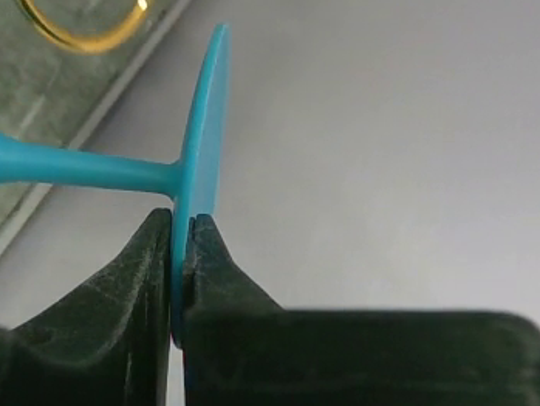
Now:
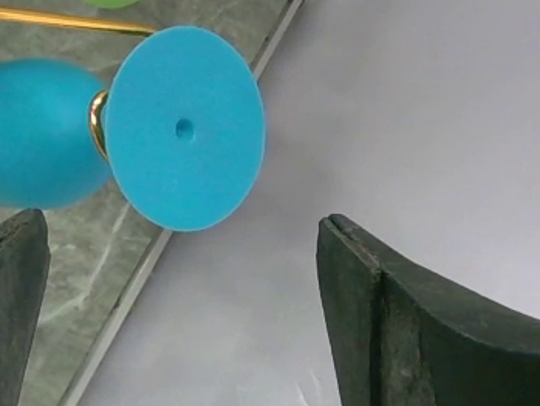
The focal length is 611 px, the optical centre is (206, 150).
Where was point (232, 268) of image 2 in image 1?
hidden
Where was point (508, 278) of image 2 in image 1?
[438, 223]
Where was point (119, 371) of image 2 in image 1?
[12, 279]
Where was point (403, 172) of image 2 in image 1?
[342, 104]
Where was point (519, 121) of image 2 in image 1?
[470, 65]
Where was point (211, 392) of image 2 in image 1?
hidden
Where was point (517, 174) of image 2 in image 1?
[461, 119]
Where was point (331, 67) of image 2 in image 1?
out of view
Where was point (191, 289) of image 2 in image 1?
[100, 200]
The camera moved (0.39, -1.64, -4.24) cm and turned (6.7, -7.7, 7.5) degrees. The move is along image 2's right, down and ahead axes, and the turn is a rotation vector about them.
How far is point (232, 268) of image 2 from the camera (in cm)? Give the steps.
In image 1: hidden, so can't triangulate
Estimated depth ≈ 53.4 cm
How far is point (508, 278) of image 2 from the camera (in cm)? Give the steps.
In image 1: (438, 223)
Lens distortion: small
Without the rotation = (438, 223) rotated by (-6.7, 7.7, -7.5) degrees = (556, 264)
Shift in x = 556 - 508 = 48 px
Pixels from centre = 556 - 206 = 350 px
Depth = (focal length × move right - pixels from centre × move ahead) / shift = (611 × 0.39 - 350 × (-4.24)) / 48 = (238.29 - (-1484)) / 48 = 1722.29 / 48 = 35.9 cm
